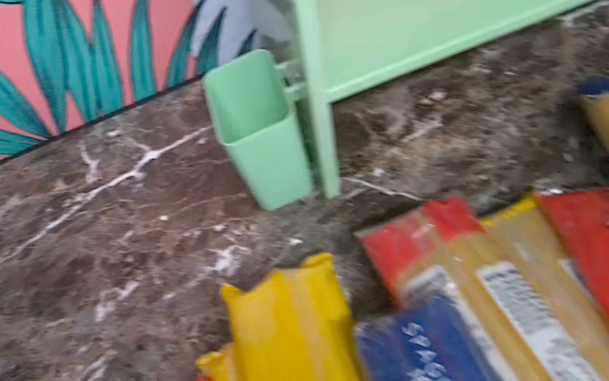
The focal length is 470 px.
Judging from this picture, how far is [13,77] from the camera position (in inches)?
20.39

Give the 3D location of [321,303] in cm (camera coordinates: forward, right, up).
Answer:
(33.6, 1.1, -7.4)

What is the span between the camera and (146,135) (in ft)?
1.732

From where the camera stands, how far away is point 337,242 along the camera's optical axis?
412mm

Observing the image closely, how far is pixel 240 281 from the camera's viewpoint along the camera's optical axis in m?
0.406

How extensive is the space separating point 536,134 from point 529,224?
4.49 inches

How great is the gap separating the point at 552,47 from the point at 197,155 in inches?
15.11

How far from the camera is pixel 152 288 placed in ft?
1.360

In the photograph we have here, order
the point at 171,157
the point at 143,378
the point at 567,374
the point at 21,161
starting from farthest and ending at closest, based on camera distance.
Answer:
1. the point at 21,161
2. the point at 171,157
3. the point at 143,378
4. the point at 567,374

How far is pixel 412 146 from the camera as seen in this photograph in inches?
18.04

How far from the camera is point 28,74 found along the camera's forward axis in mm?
523

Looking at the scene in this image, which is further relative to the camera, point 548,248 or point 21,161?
point 21,161

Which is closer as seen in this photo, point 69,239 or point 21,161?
point 69,239

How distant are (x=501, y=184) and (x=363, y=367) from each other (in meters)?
0.213

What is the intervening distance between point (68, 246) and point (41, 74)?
20.3cm

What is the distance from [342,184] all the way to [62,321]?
0.902ft

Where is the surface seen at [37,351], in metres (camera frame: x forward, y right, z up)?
(0.397, -0.230, -0.129)

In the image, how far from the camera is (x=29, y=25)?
1.609 ft

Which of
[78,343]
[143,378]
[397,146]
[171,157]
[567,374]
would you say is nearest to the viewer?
[567,374]

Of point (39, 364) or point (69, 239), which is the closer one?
point (39, 364)

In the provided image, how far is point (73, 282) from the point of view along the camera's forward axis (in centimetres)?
43.2

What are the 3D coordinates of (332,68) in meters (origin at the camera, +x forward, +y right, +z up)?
(0.349, 0.019, 0.084)

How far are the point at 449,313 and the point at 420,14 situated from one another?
0.209 meters
